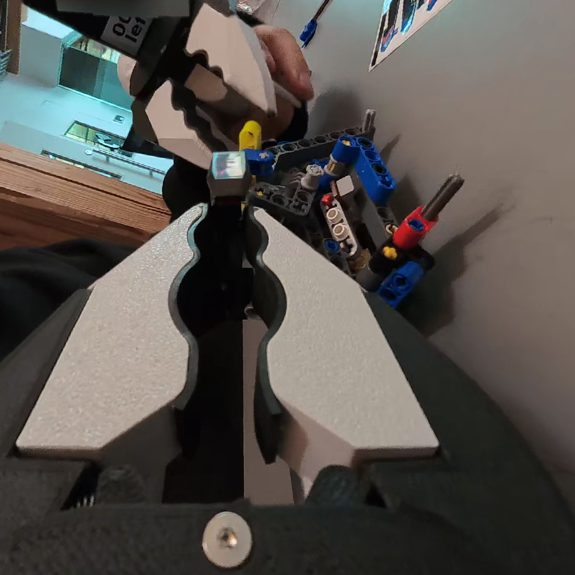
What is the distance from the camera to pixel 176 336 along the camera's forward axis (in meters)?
0.081

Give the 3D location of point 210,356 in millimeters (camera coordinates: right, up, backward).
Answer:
(-66, -53, -337)

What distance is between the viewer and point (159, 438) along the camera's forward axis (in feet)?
0.229

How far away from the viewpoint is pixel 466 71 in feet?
0.543

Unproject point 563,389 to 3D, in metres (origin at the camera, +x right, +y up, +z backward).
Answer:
(0.059, -0.021, -0.107)

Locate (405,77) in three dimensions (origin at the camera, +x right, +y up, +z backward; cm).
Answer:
(5.5, 10.4, -20.6)

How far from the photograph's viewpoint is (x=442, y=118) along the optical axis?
17.1cm

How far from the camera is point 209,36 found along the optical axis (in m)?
0.194

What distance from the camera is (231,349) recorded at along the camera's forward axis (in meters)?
0.341

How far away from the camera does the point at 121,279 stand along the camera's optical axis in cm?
9.3

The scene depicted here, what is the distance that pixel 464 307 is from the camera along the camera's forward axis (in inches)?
5.44

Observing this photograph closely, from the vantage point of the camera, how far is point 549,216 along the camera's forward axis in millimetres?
120

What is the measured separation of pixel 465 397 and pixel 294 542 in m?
0.040
